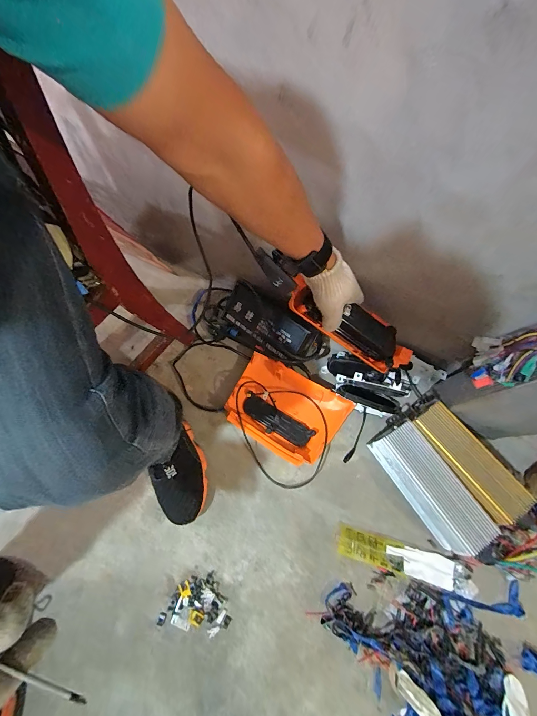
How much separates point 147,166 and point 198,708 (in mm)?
932

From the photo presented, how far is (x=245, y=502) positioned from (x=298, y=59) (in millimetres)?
684

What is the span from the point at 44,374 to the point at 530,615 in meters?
0.804

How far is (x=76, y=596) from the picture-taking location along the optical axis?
54.9 centimetres

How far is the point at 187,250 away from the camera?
748mm

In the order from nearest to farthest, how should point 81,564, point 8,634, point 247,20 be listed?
1. point 8,634
2. point 247,20
3. point 81,564

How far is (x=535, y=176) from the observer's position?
0.311m

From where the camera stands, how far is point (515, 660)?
19.52 inches

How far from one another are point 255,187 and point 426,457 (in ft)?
1.687

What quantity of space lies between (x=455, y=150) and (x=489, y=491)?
515mm

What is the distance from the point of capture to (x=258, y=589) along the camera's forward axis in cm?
55.2

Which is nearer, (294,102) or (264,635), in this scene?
(294,102)

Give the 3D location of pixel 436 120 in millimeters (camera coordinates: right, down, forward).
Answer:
(172, -242, 308)

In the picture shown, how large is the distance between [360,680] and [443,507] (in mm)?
312

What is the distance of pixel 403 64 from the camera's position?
285 millimetres

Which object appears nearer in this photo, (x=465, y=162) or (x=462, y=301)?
(x=465, y=162)

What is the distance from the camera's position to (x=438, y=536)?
537 mm

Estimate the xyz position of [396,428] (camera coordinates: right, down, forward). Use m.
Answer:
(0.233, 0.129, 0.549)

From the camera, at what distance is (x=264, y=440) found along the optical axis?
624 mm

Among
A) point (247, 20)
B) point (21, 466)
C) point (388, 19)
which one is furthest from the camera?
point (247, 20)

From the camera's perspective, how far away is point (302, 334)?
62.5cm

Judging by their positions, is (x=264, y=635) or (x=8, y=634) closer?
(x=8, y=634)

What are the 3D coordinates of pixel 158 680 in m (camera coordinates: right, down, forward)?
(-0.181, 0.528, 0.495)
